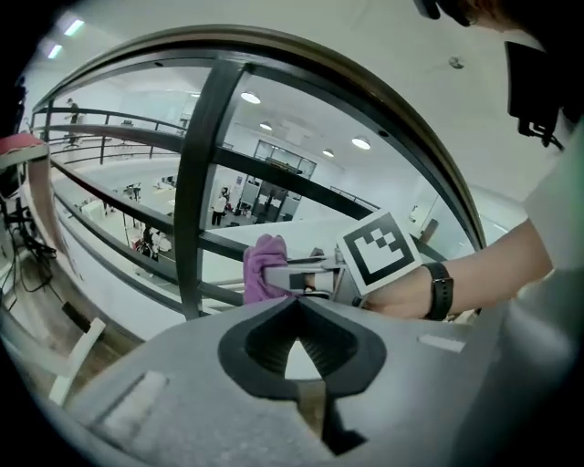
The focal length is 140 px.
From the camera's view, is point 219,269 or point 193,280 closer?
point 193,280

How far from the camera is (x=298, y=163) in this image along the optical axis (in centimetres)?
740.7

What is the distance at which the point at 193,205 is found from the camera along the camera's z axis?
22.4 centimetres

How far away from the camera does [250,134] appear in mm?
6372

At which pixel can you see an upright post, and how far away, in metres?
(197, 181), 0.206 metres

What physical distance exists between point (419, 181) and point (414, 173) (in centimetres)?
26.9

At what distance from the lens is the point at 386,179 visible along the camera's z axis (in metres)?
3.813

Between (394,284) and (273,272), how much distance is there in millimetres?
145

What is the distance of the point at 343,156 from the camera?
21.216ft

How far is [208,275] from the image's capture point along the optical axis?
7.153 feet

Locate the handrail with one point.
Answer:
(238, 36)

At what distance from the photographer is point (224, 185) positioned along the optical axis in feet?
23.761

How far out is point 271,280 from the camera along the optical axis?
0.184 m

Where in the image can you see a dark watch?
[441, 290]

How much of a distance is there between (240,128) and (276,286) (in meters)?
8.315

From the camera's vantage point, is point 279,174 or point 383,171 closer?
point 279,174

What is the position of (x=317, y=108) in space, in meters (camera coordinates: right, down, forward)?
(0.823, -4.311, 3.912)

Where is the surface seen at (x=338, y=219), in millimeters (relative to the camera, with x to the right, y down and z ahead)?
(645, -147, 1951)

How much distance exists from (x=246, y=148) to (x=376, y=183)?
658.7 centimetres

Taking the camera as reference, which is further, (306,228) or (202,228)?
(306,228)
